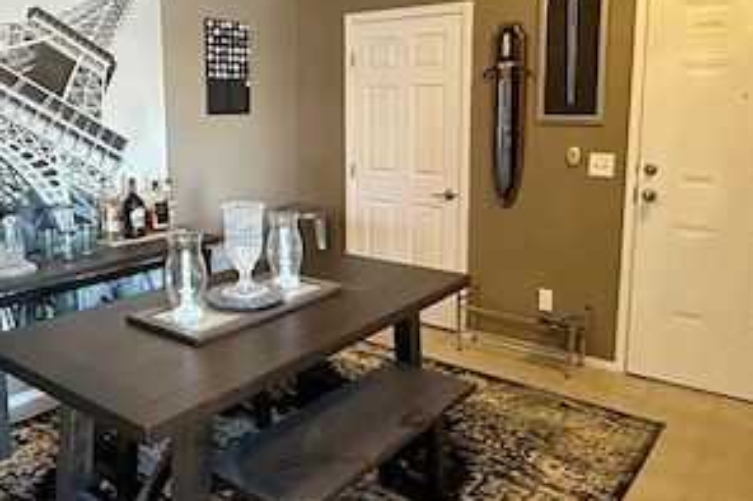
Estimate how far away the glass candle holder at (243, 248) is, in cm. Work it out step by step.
Opposite edges: (243, 200), (243, 298)
Physical span ~ 31.8 cm
Apparent span = 298 - 200 = 98 px
Focal length ~ 650 px
Distance from the camera = focal length * physical span / apparent span = 650 * 31.8 / 98 = 210.9 cm
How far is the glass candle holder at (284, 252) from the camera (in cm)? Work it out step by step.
Opposite edges: (284, 210), (284, 294)
Physical span ~ 29.1 cm
Apparent span = 294 - 210 = 84 px
Distance from the camera = focal length * physical span / apparent span = 650 * 29.1 / 84 = 225.2 cm
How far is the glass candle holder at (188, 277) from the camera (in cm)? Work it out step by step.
Opposite edges: (185, 229), (185, 326)
Physical span ~ 30.1 cm
Apparent span = 326 - 229 = 97 px
Distance from the camera = focal length * physical span / apparent span = 650 * 30.1 / 97 = 201.7 cm
